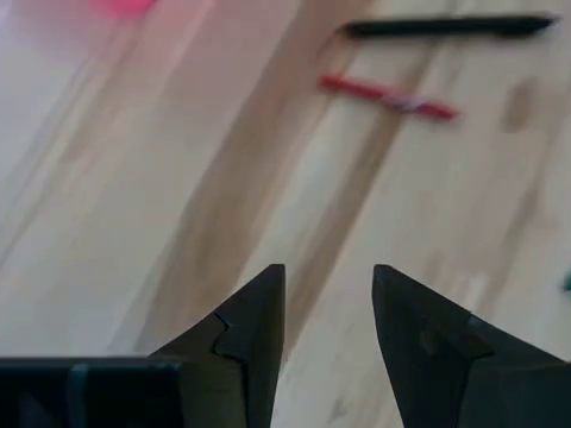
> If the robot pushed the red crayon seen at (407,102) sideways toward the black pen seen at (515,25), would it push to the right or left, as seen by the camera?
right
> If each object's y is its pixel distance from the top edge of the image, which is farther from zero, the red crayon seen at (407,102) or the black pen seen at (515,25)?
the red crayon
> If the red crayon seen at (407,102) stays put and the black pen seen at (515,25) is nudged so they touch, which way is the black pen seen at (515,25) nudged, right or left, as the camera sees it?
left
